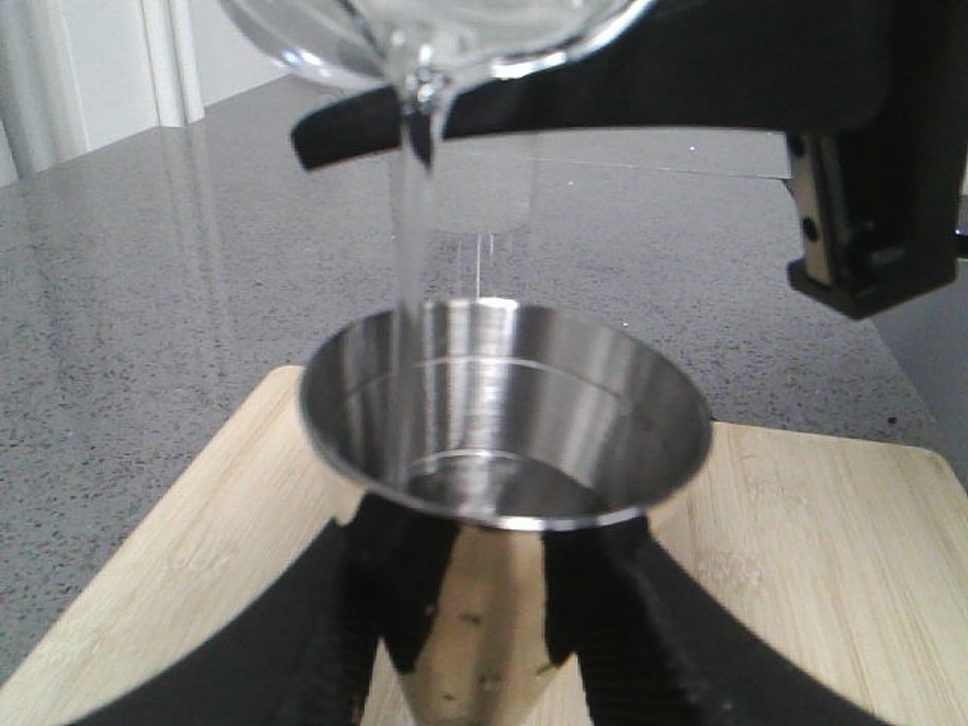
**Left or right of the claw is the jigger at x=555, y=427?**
Right

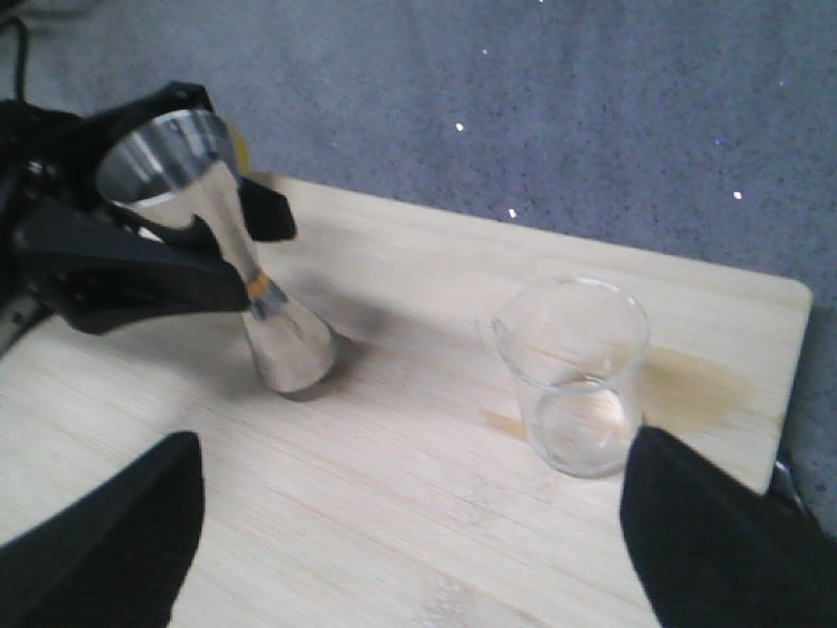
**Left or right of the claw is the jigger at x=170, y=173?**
Left

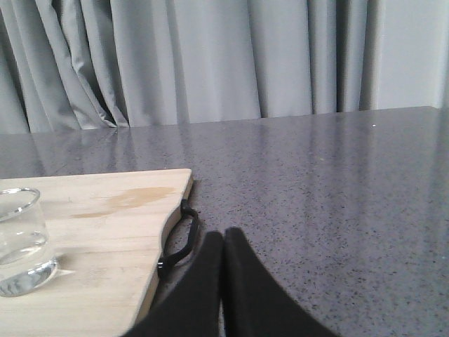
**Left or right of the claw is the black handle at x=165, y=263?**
Left

